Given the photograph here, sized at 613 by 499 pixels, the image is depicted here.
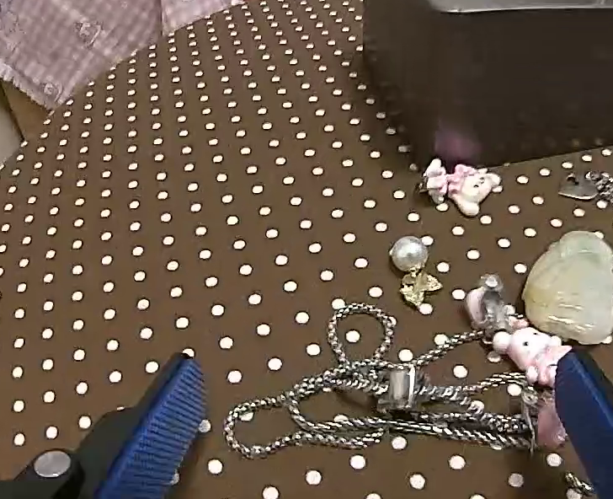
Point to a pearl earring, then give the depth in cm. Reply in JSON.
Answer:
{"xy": [408, 255], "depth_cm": 15.8}

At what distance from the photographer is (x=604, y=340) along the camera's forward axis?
13.8 cm

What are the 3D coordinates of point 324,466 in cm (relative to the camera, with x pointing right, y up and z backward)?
(0.3, -5.5, -12.4)

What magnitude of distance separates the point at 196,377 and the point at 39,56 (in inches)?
38.19

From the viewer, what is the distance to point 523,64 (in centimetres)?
15.6

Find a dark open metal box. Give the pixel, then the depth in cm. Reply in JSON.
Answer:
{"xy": [537, 53], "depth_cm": 15.4}

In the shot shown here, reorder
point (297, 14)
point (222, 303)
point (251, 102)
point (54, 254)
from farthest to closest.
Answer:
point (297, 14), point (251, 102), point (54, 254), point (222, 303)

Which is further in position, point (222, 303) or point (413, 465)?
point (222, 303)

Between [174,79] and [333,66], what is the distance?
8.0 centimetres

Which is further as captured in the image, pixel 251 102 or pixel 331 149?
pixel 251 102

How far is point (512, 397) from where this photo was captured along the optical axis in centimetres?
13.1

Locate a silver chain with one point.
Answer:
(382, 423)

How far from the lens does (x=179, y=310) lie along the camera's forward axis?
16.0cm

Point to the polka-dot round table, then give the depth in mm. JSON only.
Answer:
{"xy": [209, 205], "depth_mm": 188}

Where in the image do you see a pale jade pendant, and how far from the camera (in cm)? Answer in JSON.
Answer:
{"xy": [571, 289], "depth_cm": 14.1}

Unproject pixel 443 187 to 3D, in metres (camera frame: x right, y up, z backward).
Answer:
(0.047, 0.021, -0.175)

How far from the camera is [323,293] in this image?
6.29 inches

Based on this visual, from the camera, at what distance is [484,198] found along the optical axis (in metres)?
0.18

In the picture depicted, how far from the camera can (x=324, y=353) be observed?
0.480ft

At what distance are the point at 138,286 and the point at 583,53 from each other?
6.84 inches

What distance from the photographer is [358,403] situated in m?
0.14

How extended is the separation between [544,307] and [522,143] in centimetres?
7.5
